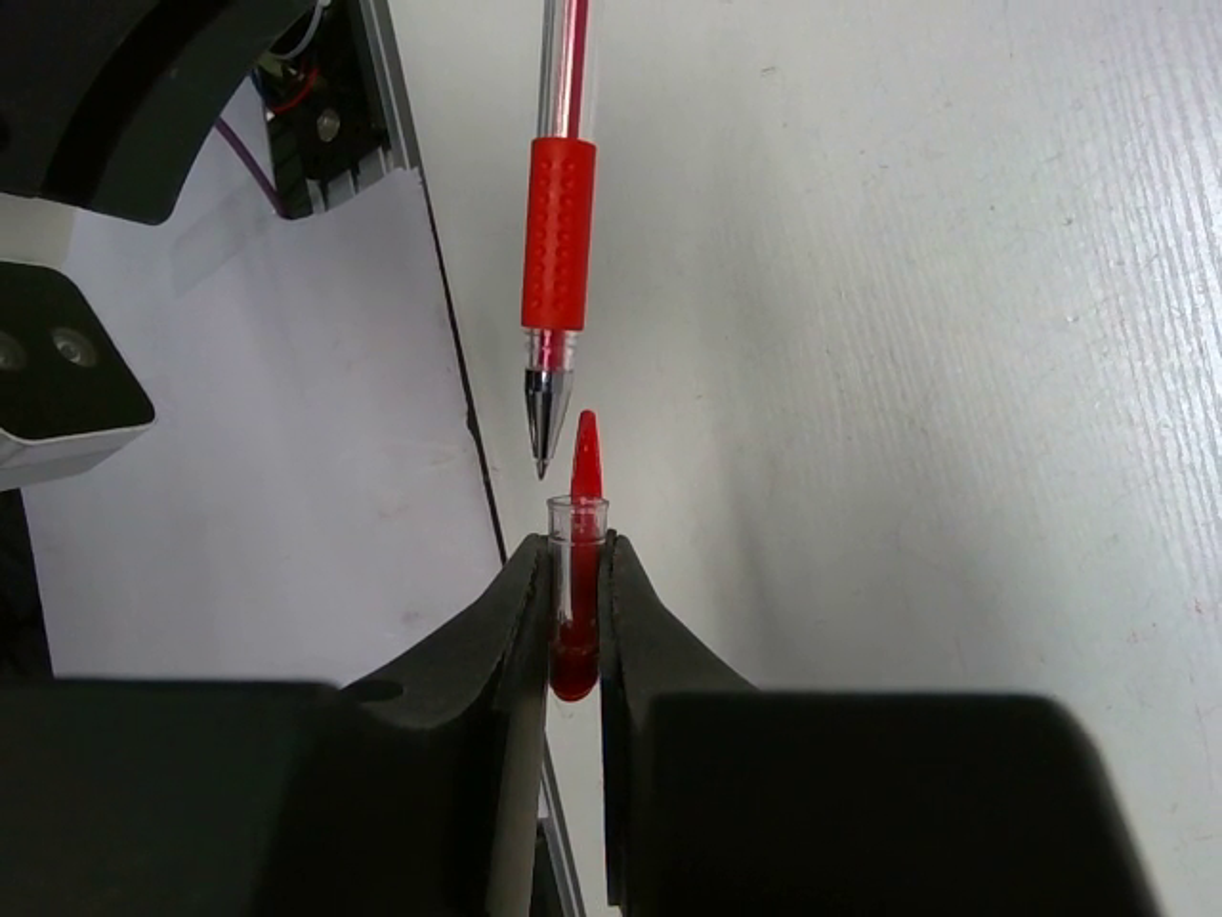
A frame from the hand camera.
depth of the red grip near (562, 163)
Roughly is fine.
about 0.11 meters
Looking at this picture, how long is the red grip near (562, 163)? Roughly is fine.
about 0.03 meters
